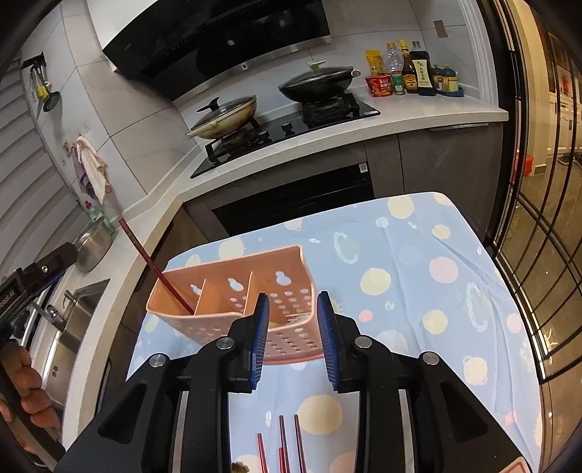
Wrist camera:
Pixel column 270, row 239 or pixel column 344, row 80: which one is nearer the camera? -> Pixel column 270, row 239
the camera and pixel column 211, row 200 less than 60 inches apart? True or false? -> True
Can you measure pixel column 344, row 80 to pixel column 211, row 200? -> About 26.4 inches
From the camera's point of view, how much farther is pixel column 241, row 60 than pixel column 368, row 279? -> About 18.9 inches
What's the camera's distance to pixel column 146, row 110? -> About 30.0 inches
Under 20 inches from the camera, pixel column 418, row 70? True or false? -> False
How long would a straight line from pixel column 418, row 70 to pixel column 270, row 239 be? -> About 37.8 inches
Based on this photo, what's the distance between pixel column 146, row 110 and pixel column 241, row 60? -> About 20.3 inches
